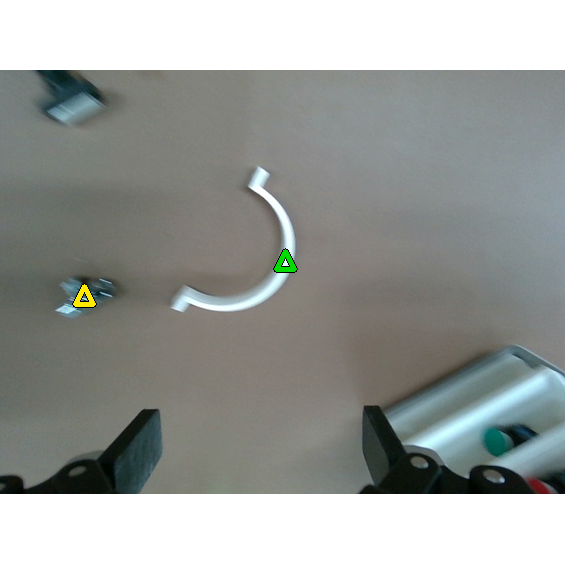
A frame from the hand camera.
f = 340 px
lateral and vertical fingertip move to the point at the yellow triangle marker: 0.219 m to the left / 0.031 m up.
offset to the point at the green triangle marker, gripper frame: 0.010 m to the right / 0.071 m up / 0.266 m forward.
